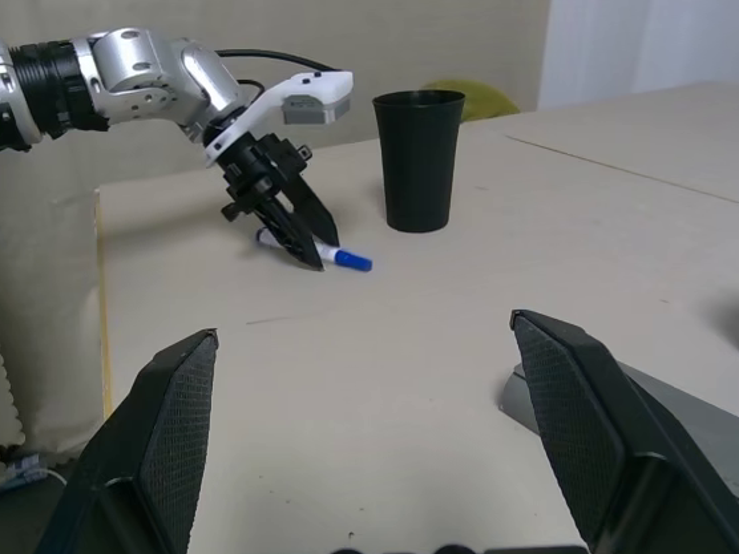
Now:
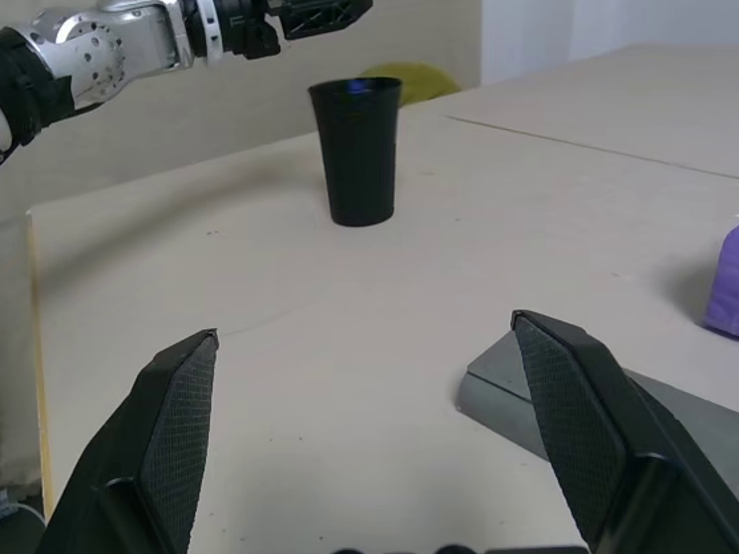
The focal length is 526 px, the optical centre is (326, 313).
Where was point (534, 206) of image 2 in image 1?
[588, 229]
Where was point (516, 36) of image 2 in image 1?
[580, 64]
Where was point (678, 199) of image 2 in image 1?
[736, 236]
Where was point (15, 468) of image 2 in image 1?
[49, 435]
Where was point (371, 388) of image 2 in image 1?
[417, 382]
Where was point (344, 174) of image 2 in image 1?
[404, 180]
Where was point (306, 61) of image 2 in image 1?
[369, 71]
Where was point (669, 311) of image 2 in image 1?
[718, 341]
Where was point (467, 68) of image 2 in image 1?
[527, 91]
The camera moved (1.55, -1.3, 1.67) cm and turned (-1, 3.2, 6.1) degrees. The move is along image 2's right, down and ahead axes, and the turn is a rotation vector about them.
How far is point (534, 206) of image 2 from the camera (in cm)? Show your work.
Same point in image 1: (588, 229)
Lens distortion: small
Without the rotation = (588, 229) rotated by (1, -3.2, -6.1) degrees = (543, 197)
Parallax in x = 543 - 534 = 9 px, too small to triangulate
Estimated depth ≈ 50.1 cm
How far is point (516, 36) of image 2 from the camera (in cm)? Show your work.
Same point in image 1: (580, 64)
Lens distortion: small
Without the rotation = (580, 64) rotated by (1, -3.2, -6.1) degrees = (519, 35)
Parallax in x = 519 - 516 = 3 px, too small to triangulate
Estimated depth ≈ 128.3 cm
